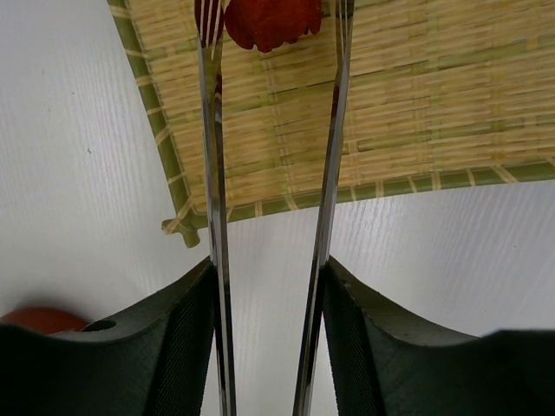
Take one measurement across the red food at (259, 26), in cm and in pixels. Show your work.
Physical size ≈ 4.2 cm
Edges: (225, 26), (320, 26)
Apparent size = 320 − 225 = 95 px
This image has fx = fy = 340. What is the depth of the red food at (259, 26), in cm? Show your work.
Distance from the camera = focal length × physical size ÷ apparent size = 340 × 4.2 ÷ 95 = 15.0 cm
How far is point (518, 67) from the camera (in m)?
0.156
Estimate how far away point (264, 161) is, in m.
0.191
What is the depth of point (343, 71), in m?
0.169
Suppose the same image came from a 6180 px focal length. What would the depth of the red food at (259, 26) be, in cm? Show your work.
Distance from the camera = focal length × physical size ÷ apparent size = 6180 × 4.2 ÷ 95 = 273.2 cm
